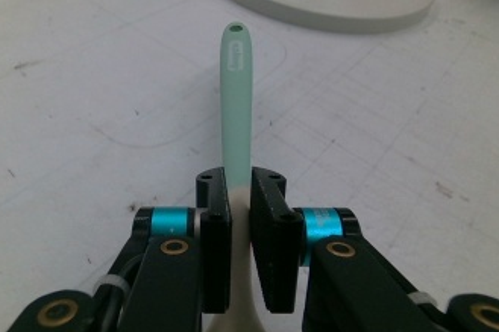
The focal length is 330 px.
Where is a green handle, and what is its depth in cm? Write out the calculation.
Position in the image: (235, 55)
Endpoints: (222, 106), (251, 106)
Apparent size = 251 - 222 = 29 px
Real size ≈ 1.1 cm
Distance = focal length × real size / apparent size = 330 × 1.1 / 29 = 12.5 cm
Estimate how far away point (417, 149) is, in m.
0.17
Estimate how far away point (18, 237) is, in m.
0.12
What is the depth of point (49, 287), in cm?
11.5
